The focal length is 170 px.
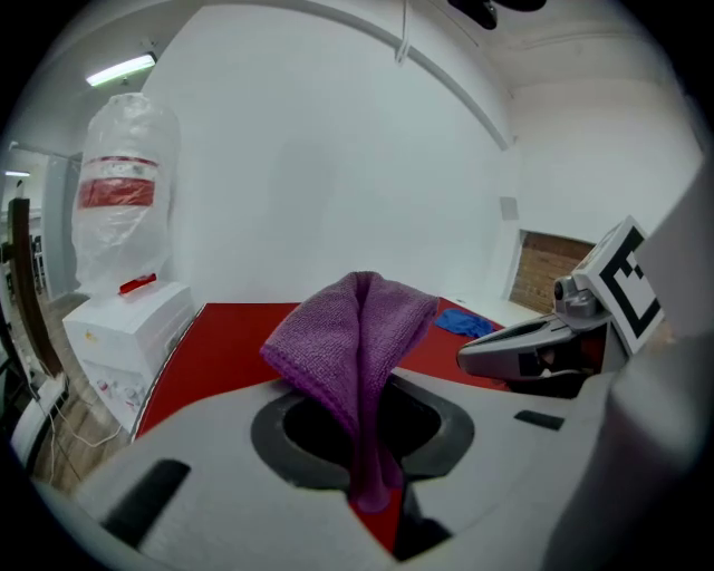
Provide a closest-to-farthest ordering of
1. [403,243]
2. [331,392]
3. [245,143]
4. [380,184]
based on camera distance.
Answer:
[331,392] < [245,143] < [380,184] < [403,243]

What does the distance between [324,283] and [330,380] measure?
598mm

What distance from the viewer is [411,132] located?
23.91 inches

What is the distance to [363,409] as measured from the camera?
7.1cm

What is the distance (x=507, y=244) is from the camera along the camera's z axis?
125.7 cm

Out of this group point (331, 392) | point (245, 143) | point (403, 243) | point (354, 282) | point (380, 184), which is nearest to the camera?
point (331, 392)

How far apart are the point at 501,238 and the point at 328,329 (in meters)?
1.782

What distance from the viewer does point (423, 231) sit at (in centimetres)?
79.7

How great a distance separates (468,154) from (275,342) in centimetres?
134.4

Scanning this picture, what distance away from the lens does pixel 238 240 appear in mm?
470

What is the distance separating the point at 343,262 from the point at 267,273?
28.5 centimetres

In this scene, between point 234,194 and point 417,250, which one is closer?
point 234,194

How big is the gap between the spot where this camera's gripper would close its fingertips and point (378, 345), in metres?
0.032

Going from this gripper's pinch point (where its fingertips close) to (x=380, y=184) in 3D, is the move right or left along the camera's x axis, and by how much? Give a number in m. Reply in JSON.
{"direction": "right", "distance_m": 0.087}

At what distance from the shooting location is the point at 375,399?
0.072 metres

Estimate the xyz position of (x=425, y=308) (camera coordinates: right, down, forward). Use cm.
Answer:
(4.0, 1.5, 9.6)

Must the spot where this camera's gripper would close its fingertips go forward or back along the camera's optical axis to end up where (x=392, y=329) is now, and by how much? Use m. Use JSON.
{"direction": "back", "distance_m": 0.021}

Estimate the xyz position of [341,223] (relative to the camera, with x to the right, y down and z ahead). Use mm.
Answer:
(-60, -228, 612)

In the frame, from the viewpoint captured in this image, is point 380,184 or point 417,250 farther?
point 417,250

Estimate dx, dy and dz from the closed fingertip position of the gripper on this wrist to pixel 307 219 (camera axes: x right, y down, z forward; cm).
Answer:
(-18.4, -28.0, 44.2)

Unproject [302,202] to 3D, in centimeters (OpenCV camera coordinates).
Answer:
(-18.8, -28.0, 52.8)

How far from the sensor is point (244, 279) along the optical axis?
0.512m

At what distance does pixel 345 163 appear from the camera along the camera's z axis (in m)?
0.544

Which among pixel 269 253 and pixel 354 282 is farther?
pixel 269 253

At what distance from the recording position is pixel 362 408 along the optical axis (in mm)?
72

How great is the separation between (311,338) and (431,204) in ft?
2.979

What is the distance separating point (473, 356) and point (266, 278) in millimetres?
601
